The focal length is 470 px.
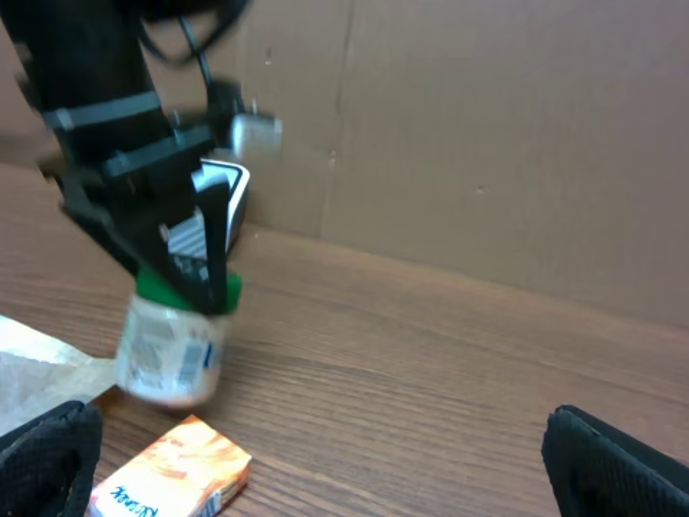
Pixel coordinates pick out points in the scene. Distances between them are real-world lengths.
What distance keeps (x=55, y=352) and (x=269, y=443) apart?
0.173 m

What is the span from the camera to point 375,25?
54.1cm

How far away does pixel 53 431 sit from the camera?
0.079 metres

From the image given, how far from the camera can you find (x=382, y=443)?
13.33 inches

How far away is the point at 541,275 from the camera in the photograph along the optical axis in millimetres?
604

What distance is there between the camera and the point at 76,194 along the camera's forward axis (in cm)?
23.2

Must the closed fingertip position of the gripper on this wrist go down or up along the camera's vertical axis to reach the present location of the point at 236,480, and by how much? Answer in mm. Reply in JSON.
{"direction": "down", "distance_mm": 94}

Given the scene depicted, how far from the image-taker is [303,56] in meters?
0.573

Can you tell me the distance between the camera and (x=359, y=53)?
0.557 metres

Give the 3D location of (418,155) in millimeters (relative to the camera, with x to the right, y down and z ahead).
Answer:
(91, -128, 585)

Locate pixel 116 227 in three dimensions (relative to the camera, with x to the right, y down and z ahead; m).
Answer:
(-0.111, -0.015, 0.222)

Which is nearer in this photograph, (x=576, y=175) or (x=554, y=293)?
(x=576, y=175)

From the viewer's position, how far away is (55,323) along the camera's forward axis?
1.299ft

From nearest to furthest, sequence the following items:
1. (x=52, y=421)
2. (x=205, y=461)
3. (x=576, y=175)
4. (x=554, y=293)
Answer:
1. (x=52, y=421)
2. (x=205, y=461)
3. (x=576, y=175)
4. (x=554, y=293)

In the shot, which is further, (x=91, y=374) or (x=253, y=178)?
(x=253, y=178)

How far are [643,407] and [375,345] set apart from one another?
0.809ft

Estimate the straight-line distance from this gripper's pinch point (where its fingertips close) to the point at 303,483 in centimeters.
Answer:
23.2

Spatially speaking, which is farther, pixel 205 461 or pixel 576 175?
pixel 576 175

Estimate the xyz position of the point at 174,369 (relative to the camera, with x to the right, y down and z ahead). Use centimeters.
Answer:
(-10.2, 6.6, 27.3)

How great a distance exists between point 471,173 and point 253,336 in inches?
13.12

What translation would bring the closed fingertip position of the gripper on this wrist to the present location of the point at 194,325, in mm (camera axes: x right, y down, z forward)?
(-84, 5, 177)

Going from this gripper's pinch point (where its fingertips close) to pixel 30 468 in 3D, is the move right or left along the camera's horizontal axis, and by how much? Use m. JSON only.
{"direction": "left", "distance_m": 0.046}

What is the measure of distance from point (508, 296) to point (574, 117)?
220 millimetres

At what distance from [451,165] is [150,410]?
17.00 inches

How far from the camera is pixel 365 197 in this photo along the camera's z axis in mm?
621

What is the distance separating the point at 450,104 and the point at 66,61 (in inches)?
17.34

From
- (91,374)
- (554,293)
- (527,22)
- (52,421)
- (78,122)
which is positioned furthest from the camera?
(554,293)
